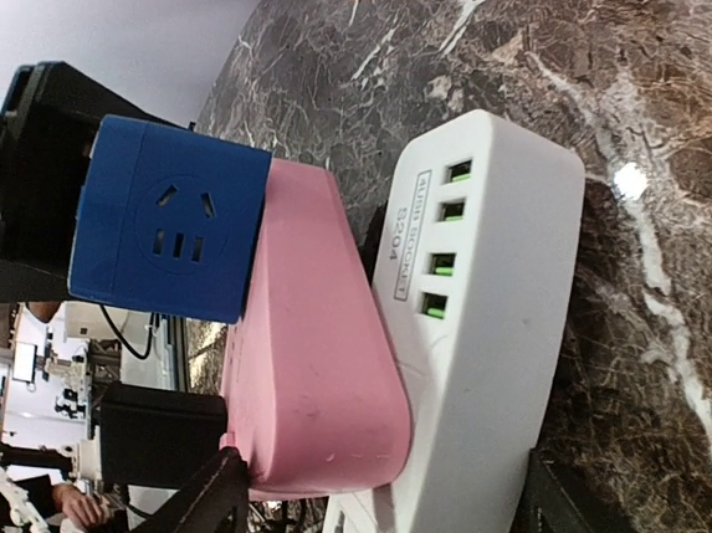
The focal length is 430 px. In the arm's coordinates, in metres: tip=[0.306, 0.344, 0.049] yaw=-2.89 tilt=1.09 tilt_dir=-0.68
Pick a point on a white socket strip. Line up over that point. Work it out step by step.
White socket strip: at (479, 250)
Spot straight below the gripper: (387, 474)
Error right in the image ≈ 0.032 m
Error up in the image ≈ 0.047 m
Image right, in the arm's axes = (cos(yaw), sin(yaw)) = (cos(-2.89), sin(-2.89)) = (-0.969, -0.249)
Image up, in the arm's axes = (-sin(yaw), cos(yaw)) = (0.249, -0.969)
Move = error right * image right + error up * image up = 0.032 * (-0.969, -0.249) + 0.047 * (0.249, -0.969) = (-0.019, -0.054) m
New position = tip + move = (0.306, 0.344) + (-0.019, -0.054) = (0.287, 0.290) m
Length of the move = sqrt((-0.019)^2 + (-0.054)^2) = 0.057 m
Lined up already (within 0.02 m)? 0.057 >= 0.02, so no
